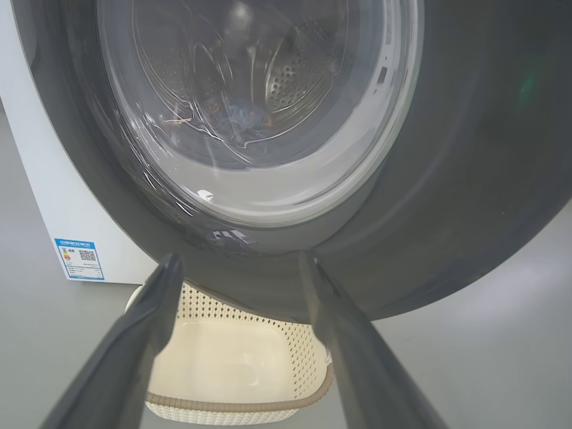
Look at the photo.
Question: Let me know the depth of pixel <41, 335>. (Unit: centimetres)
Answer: Around 43.2 centimetres.

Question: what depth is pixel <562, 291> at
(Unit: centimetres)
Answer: Around 87.1 centimetres.

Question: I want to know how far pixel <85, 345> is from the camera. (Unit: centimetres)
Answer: Around 43.9 centimetres.

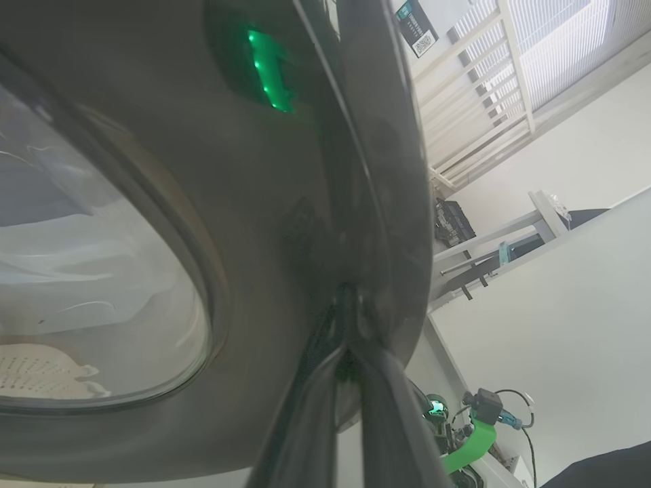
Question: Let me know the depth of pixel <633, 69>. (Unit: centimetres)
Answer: Around 172.1 centimetres.

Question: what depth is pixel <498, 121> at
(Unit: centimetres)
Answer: Around 198.2 centimetres.

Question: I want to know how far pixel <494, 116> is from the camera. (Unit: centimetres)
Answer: Around 193.6 centimetres.

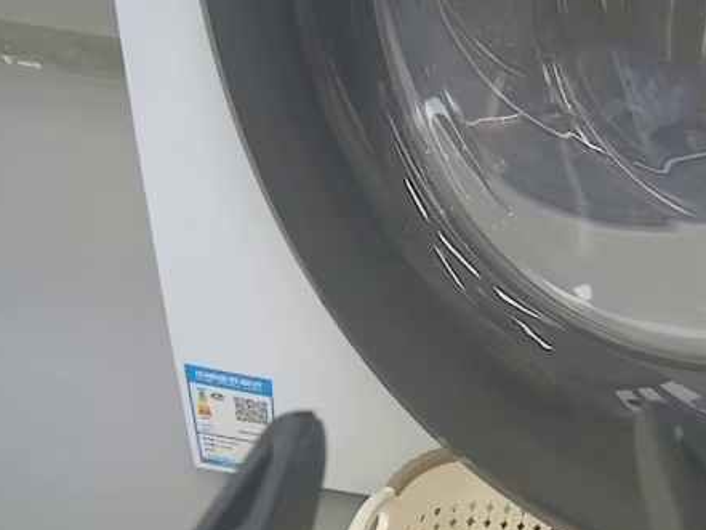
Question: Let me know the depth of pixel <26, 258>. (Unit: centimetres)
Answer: Around 89.3 centimetres.

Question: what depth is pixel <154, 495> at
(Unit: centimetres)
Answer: Around 64.6 centimetres.

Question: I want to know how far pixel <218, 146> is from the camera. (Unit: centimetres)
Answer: Around 46.5 centimetres.

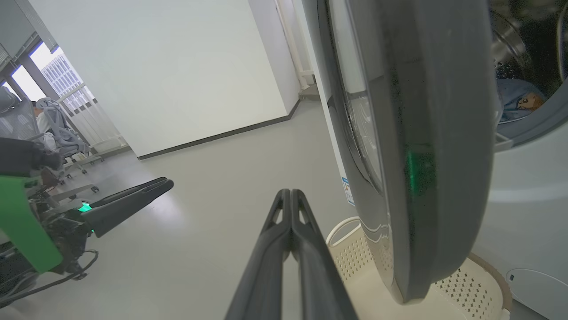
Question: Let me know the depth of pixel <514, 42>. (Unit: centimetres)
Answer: Around 40.2 centimetres.

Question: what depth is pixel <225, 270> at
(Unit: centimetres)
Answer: Around 63.6 centimetres.

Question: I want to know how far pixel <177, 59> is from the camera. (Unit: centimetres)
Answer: Around 163.2 centimetres.

